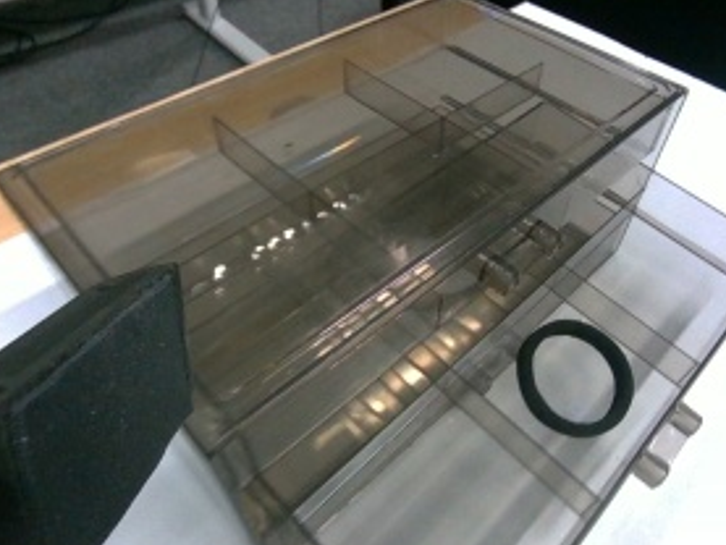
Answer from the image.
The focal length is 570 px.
pixel 391,381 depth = 7.2 inches
sensor-to-pixel 454,11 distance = 11.1 inches
pixel 528,533 distance from viewpoint = 8.5 inches
pixel 281,124 camera range = 10.0 inches
pixel 132,428 observed depth = 3.0 inches
measured depth of pixel 410,480 = 9.0 inches
pixel 158,472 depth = 9.2 inches
spatial distance pixel 158,472 to pixel 410,480 = 3.9 inches
